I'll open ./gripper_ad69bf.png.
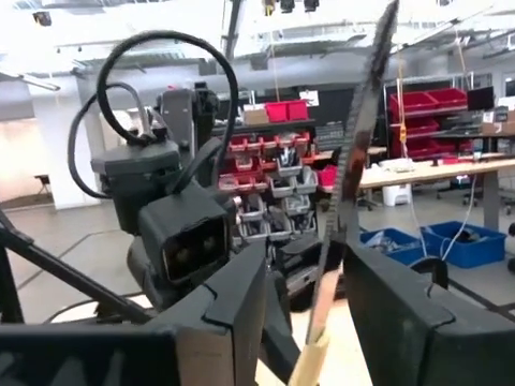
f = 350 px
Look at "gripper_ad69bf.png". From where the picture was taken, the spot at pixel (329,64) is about 4.79 m away.
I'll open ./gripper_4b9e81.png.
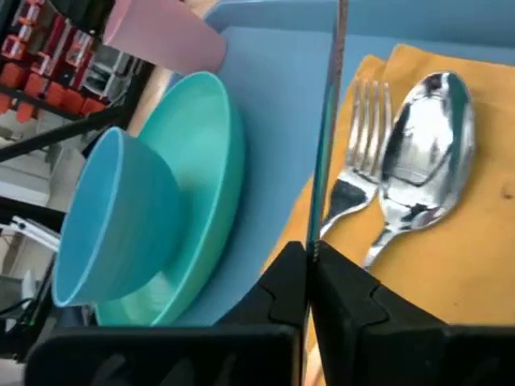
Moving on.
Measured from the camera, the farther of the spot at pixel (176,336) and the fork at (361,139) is the fork at (361,139).
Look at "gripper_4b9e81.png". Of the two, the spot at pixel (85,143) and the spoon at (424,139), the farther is the spot at pixel (85,143).
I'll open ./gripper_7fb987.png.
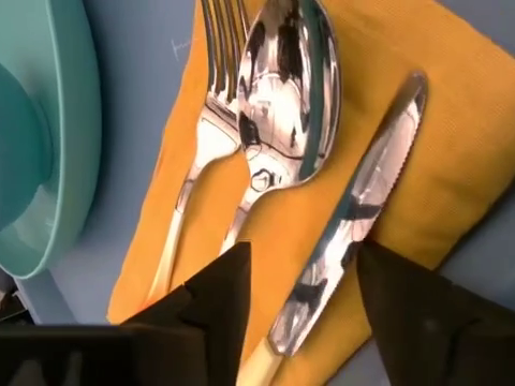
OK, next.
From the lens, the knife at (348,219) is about 0.09 m away.
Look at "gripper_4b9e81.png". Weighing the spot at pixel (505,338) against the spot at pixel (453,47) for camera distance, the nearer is the spot at pixel (505,338).
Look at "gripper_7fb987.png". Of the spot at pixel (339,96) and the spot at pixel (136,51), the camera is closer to the spot at pixel (339,96).
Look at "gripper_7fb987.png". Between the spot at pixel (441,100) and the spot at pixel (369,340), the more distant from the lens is the spot at pixel (369,340).
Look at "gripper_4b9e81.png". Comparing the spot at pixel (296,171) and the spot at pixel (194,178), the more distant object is the spot at pixel (194,178).
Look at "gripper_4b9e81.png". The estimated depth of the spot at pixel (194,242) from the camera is 0.29 m.
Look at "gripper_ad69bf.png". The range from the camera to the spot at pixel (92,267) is 3.12 m.
